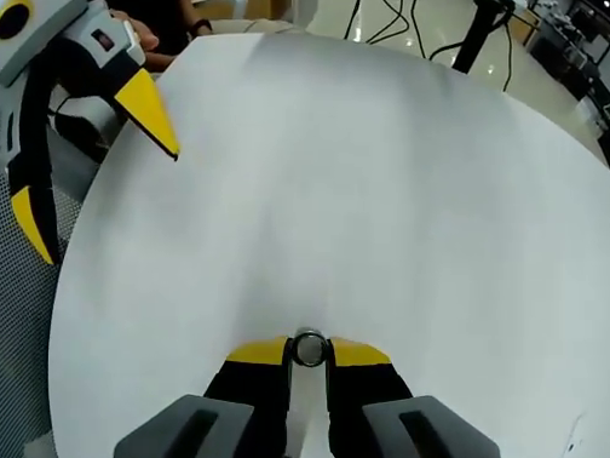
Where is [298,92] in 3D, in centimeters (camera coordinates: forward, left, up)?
(21.9, 0.6, 12.9)

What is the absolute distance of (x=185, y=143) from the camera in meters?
0.196

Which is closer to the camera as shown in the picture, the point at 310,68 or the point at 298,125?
the point at 298,125

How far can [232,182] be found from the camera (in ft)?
0.596

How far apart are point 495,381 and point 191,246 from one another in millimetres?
249

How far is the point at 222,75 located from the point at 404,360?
307mm

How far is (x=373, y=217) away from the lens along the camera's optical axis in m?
0.174

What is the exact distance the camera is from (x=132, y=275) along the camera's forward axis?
0.505 feet

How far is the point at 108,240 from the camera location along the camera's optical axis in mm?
163

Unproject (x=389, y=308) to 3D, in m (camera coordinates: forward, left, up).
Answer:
(0.152, -0.054, -0.050)

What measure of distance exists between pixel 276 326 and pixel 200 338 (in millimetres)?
50

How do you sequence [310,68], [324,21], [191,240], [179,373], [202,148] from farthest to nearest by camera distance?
1. [324,21]
2. [310,68]
3. [202,148]
4. [191,240]
5. [179,373]

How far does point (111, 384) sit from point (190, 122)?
0.231 metres

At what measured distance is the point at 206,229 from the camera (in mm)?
168

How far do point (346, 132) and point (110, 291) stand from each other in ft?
0.746

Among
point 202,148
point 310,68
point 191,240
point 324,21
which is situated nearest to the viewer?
point 191,240

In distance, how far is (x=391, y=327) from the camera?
0.147 metres

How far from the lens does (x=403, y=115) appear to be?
0.699 feet

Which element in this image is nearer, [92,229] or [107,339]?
[107,339]

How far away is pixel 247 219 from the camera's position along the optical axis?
17.1cm

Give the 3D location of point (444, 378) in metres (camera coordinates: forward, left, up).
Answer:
(0.133, -0.095, -0.101)
